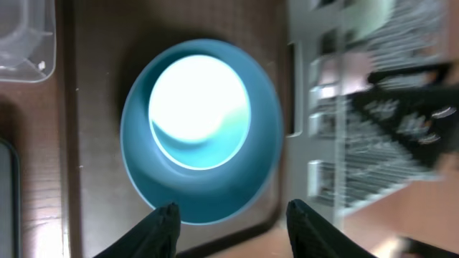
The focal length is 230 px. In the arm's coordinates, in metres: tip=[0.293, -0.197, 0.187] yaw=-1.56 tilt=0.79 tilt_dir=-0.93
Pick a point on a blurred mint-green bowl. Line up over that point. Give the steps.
Blurred mint-green bowl: pixel (373, 14)
Going straight down, the gripper lands at: (127, 162)
Error right in the image: about 0.364 m
Error up in the image: about 0.219 m
Image right, in the arm's axes = (cos(yaw), sin(yaw)) = (cos(-1.56), sin(-1.56)) = (0.011, -1.000)
Image up, in the arm's axes = (-sin(yaw), cos(yaw)) = (1.000, 0.011)
Move = error right * image right + error up * image up = 0.364 * (0.011, -1.000) + 0.219 * (1.000, 0.011) = (0.223, -0.362) m
New position = tip + move = (0.293, -0.197) + (0.223, -0.362) = (0.516, -0.559) m
Distance to move = sqrt(0.223^2 + (-0.362)^2) = 0.425 m
Already lined up (within 0.02 m)? 0.425 >= 0.02, so no
